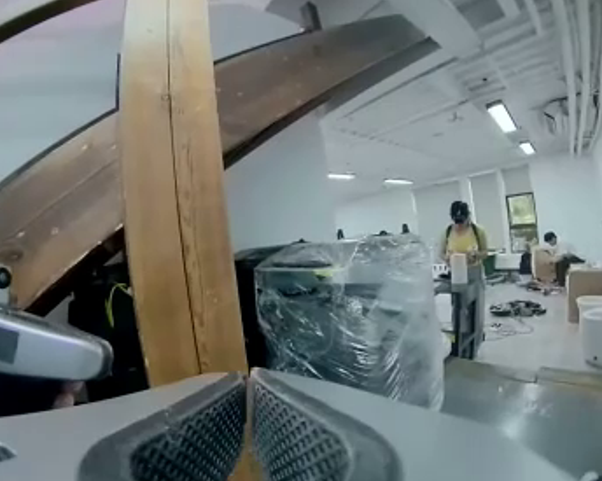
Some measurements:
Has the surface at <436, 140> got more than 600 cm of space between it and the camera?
No
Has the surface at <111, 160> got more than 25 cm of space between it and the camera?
Yes
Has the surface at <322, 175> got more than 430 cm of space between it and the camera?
No
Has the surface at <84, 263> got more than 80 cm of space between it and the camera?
No
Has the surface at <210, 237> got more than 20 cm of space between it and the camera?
Yes
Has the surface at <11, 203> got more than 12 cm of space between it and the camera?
Yes
